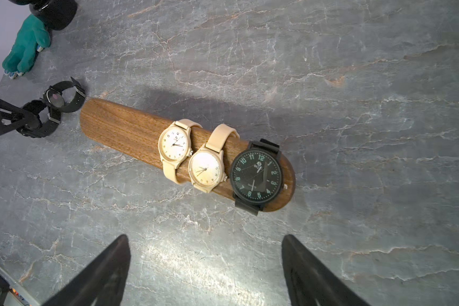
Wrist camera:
Quick one: lateral offset from the jaws to the beige watch at [175, 148]? Report lengths in m. Roughly is fine. Answer in JSON. Count right as positive. -> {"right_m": -0.03}
Quick one: lateral offset from the jaws to the round black rubber-strapped watch at [257, 171]? Report lengths in m. Roughly is fine. Answer in JSON. Use signs: + is right. -> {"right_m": 0.04}
Quick one: lateral offset from the jaws to the long brown wooden stand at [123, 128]? Report lengths in m. Roughly is fine. Answer in JSON. Use signs: + is right. -> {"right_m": -0.09}
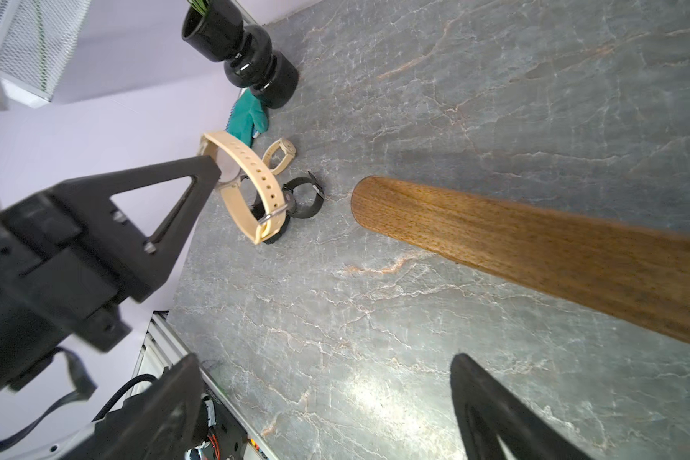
Quick one: lateral offset from the jaws to the strap at [282, 144]? Report lengths in m. Roughly is fine. Answer in JSON. Count right as positive. -> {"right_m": -0.07}
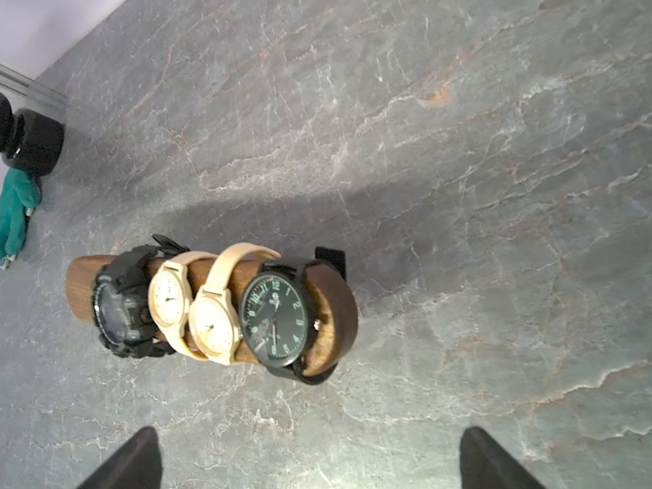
Quick one: lateral offset from the jaws to the wooden stand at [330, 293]? Report lengths in m. Roughly is fine. Answer in JSON. Positive means right. -> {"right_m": 0.01}
